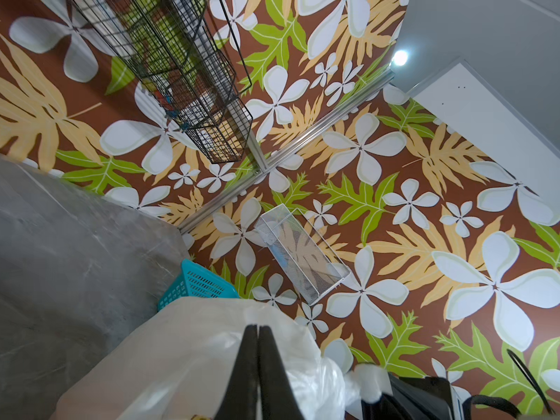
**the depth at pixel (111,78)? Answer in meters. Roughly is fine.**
Around 0.39 meters.

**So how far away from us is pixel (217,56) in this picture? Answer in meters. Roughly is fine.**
Its depth is about 0.44 meters.

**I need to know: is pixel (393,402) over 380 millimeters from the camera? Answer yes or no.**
No

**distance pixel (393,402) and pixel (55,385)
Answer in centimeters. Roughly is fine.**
Straight line: 37 centimeters.

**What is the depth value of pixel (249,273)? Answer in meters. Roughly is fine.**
Pixel (249,273) sits about 0.80 meters away.

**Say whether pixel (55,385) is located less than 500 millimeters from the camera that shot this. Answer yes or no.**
Yes

